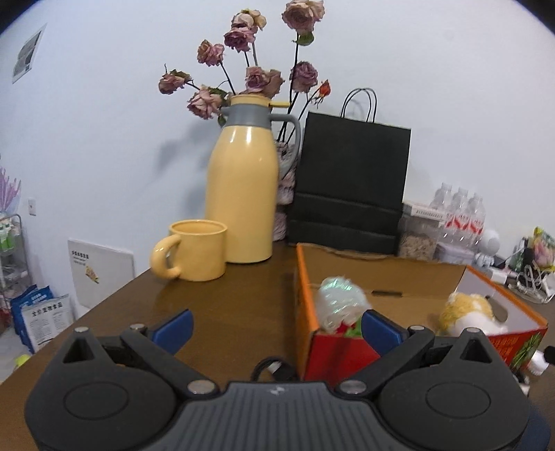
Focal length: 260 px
- Pixel (x=179, y=41) or the yellow thermos seen at (x=243, y=194): which one is farther away from the camera?
- pixel (x=179, y=41)
- Looking from the camera, how much further away is pixel (x=157, y=163) than the yellow mug seen at (x=196, y=250) (cm)?
- 36.2 cm
- How far back from the lens is pixel (x=331, y=86) (cm)?
- 59.4 cm
- What's the camera's distance to pixel (x=454, y=180) (cm)?
- 60.9 cm
- Looking at this photo, would you say pixel (x=223, y=144) is nearer to the camera than pixel (x=293, y=232)? (Y/N)
- Y
